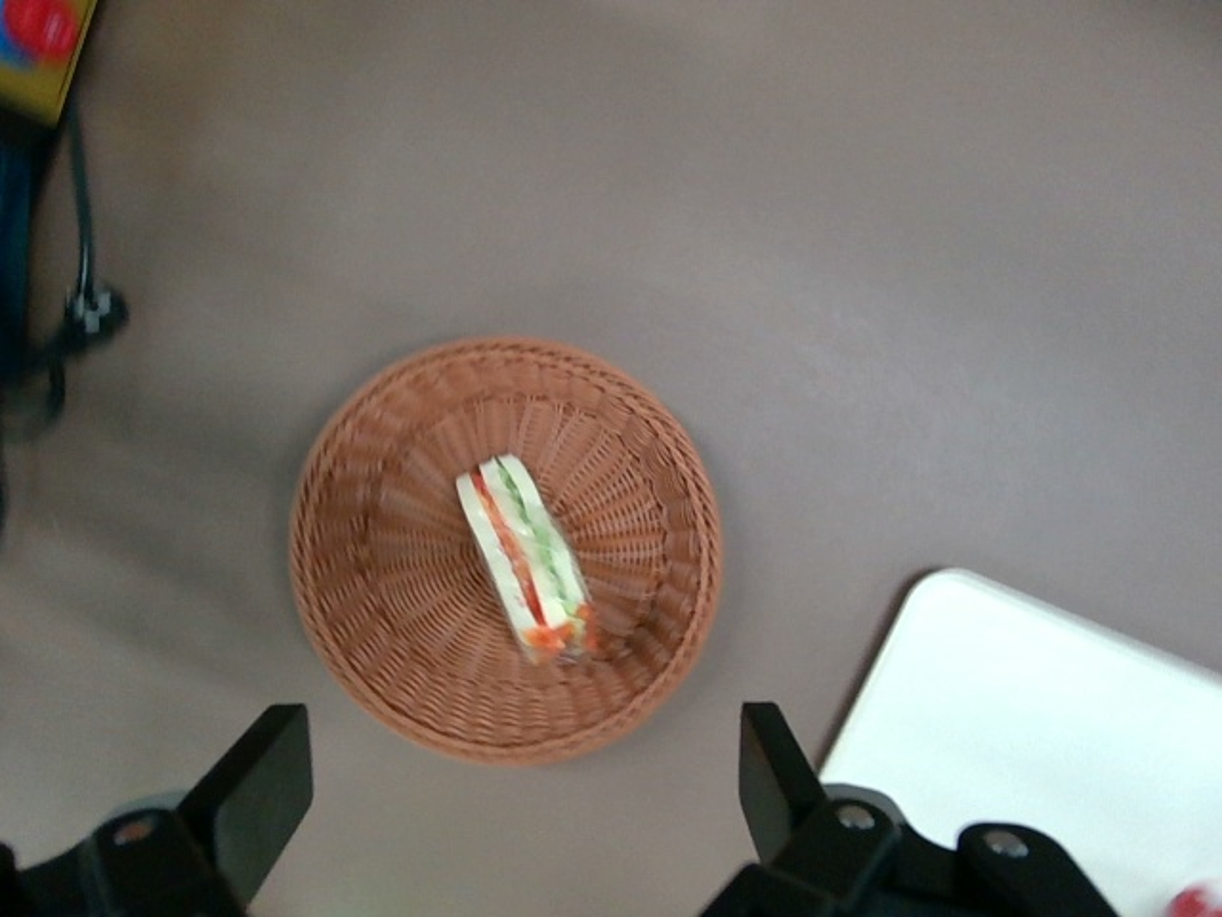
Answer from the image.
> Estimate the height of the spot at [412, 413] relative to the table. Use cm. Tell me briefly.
Its height is 2.6 cm.
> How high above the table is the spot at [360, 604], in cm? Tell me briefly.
It's 2.4 cm up.
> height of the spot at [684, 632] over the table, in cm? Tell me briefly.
Its height is 5.2 cm.
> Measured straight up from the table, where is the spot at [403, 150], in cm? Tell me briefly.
It's 0.0 cm up.
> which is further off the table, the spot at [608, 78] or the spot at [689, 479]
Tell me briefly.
It's the spot at [689, 479].
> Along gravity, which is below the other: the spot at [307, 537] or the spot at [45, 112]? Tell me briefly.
It's the spot at [45, 112].
